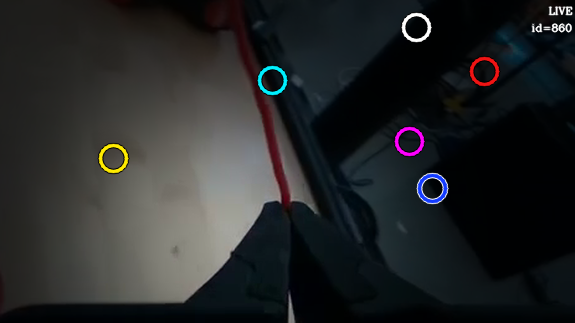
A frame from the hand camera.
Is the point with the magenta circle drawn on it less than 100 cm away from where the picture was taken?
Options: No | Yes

No

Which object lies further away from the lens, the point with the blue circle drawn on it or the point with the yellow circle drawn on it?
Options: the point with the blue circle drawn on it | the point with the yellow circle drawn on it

the point with the blue circle drawn on it

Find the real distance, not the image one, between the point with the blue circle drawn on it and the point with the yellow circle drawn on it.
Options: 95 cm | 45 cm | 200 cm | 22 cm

200 cm

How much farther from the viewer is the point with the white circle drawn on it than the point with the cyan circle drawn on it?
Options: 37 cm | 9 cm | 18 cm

37 cm

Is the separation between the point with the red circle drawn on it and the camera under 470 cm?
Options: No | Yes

Yes

